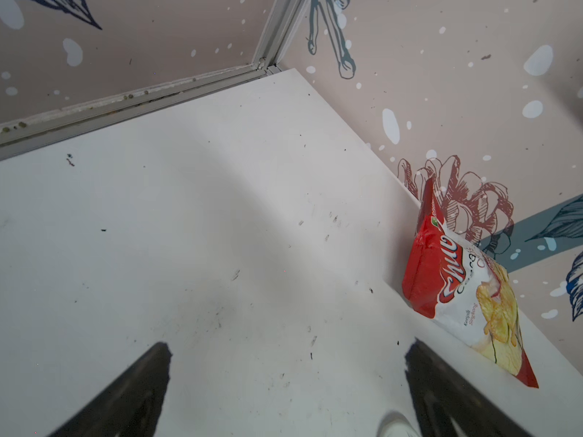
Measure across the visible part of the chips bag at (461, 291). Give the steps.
Real size ≈ 29.2 cm
Edge pixels: (416, 234), (537, 387)
Apparent size = sqrt((537 - 416)^2 + (387 - 234)^2) = 195 px
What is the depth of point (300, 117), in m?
0.417
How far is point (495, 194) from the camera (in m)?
0.445
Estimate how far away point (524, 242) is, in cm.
45.9
